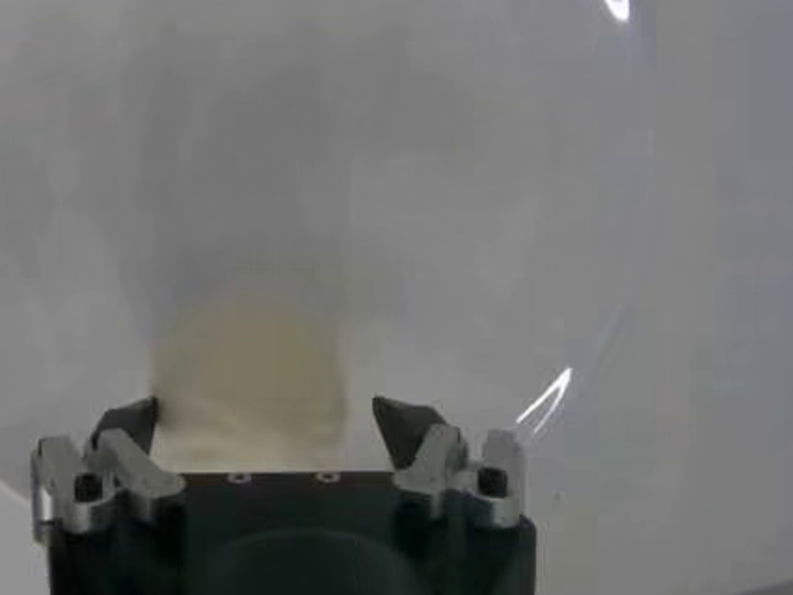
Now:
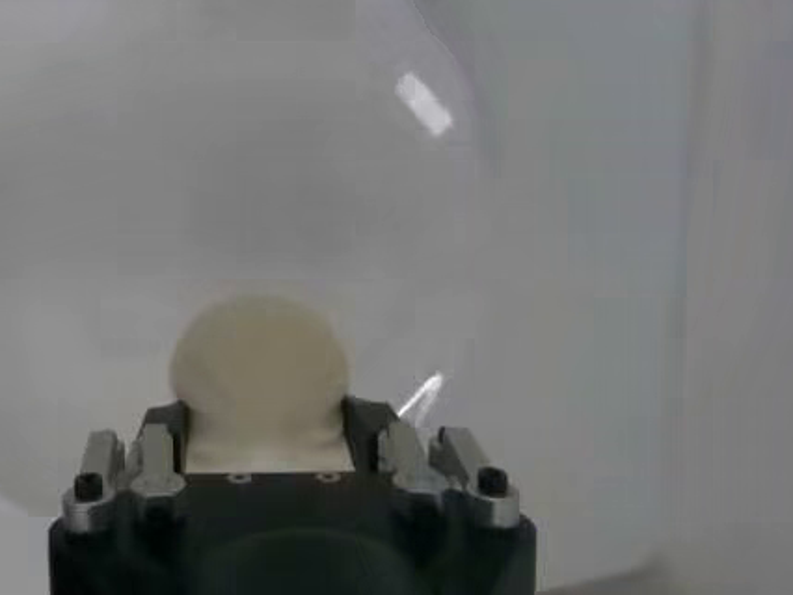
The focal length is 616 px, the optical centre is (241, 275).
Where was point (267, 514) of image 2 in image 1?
on the gripper
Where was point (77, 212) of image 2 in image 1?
[130, 146]
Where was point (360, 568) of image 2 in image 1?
on the gripper
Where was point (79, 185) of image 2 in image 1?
[132, 109]
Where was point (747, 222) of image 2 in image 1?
out of view
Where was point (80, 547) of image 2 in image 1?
on the gripper
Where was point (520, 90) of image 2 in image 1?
out of view
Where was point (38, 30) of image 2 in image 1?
out of view
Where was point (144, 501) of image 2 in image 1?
on the gripper
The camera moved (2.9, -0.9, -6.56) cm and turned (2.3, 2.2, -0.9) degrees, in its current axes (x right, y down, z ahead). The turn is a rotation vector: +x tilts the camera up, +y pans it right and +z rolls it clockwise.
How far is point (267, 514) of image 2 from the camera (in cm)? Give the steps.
In image 1: it moves with the camera, so can't triangulate
Depth ≈ 14.7 cm
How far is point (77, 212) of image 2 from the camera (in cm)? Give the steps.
In image 1: (130, 146)
Lens distortion: small
Corrected for the turn = (130, 146) rotated by (-2.3, -2.2, 0.9) degrees = (108, 169)
Parallax in y = 169 − 212 = -43 px
Pixels from centre = 169 − 275 = -106 px
Depth = (focal length × move down − pixels from centre × move ahead) / parallax = (616 × (-0.9) − (-106) × (-6.56)) / (-43) = (-554.4 − 695.36) / (-43) = -1249.76 / (-43) = 29.1 cm
